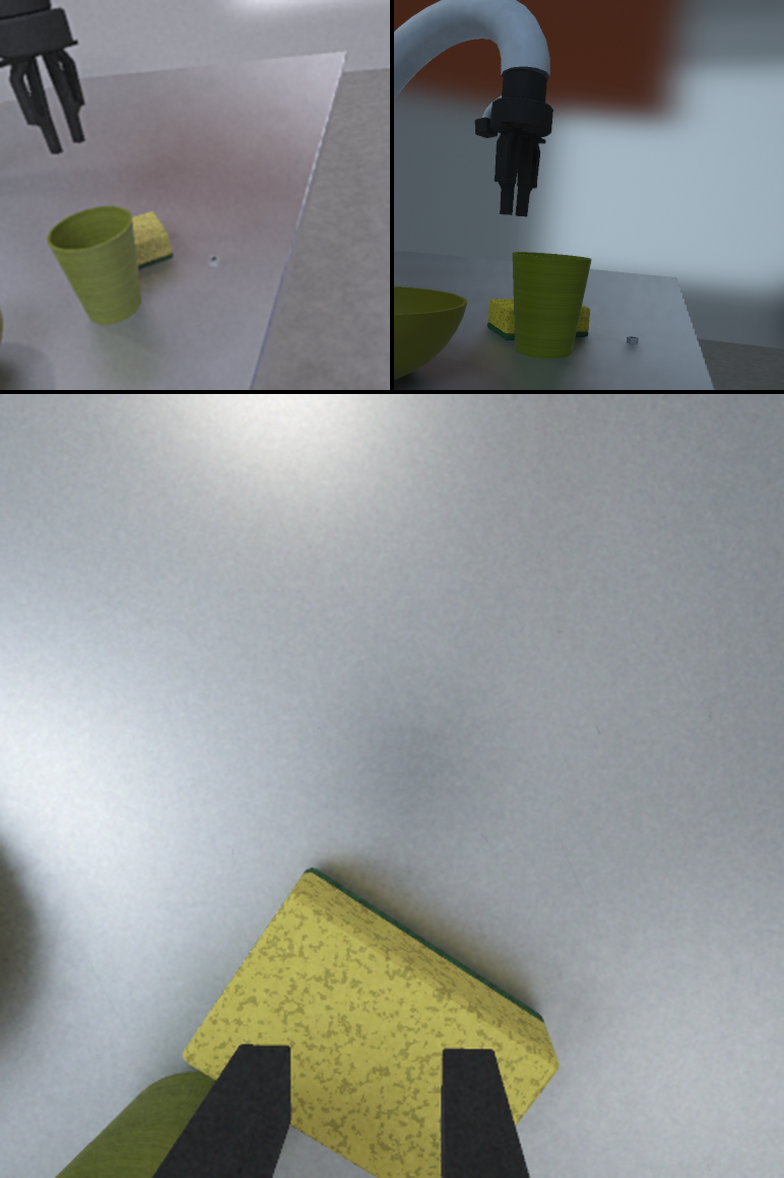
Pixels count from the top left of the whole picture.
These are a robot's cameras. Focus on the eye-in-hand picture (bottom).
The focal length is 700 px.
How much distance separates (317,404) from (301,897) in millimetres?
169

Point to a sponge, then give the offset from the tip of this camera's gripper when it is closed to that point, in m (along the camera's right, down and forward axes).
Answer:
(368, 1028), offset (-0.003, 0.030, 0.115)

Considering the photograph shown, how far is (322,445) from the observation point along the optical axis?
24.5 centimetres

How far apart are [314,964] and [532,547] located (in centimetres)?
16.4

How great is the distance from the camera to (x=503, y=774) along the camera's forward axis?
0.848 feet

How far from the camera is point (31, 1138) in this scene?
287 millimetres

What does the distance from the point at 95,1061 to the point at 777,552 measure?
1.055ft

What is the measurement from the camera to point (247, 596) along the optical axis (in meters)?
0.254

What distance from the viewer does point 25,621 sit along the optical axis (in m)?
0.258

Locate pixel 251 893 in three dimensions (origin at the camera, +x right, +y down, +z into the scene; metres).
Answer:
(-0.053, 0.041, 0.269)

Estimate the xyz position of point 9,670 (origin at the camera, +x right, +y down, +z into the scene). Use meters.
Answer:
(-0.138, -0.042, 0.261)

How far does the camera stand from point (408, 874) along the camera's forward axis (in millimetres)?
265

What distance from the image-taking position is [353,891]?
0.877ft

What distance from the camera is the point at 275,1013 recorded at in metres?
0.237

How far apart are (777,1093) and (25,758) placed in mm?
320
